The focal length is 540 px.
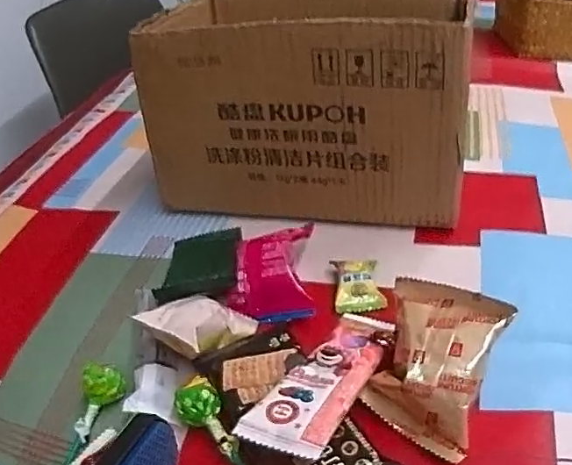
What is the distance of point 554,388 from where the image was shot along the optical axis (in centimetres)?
25.6

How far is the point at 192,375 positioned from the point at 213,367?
0.02 metres

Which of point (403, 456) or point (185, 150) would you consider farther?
point (185, 150)

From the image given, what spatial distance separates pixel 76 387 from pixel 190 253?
124 millimetres

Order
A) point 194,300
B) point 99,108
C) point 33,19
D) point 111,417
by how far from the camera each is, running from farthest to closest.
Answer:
1. point 33,19
2. point 99,108
3. point 194,300
4. point 111,417

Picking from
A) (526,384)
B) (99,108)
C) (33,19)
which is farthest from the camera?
(33,19)

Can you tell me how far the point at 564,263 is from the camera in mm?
332

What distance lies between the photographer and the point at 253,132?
0.37m

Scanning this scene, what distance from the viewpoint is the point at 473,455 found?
0.770 ft

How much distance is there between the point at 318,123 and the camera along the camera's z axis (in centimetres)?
35.1

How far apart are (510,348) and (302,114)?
197 millimetres

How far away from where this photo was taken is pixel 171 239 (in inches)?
16.53

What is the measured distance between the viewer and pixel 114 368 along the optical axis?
0.32 meters

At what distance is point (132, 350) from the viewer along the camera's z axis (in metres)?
0.33

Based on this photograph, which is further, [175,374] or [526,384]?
[175,374]

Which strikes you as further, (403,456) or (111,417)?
(111,417)

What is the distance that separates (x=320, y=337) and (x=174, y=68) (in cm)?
20.5

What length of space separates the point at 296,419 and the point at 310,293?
0.13 metres

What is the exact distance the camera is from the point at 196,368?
299 mm

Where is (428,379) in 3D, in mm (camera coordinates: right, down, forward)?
(64, 68, 237)

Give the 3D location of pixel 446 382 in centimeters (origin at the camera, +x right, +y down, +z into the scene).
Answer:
(7.2, 6.9, 23.4)

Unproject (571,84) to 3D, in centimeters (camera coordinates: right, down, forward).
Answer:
(34.1, -18.7, 57.9)

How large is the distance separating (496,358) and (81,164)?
459 mm
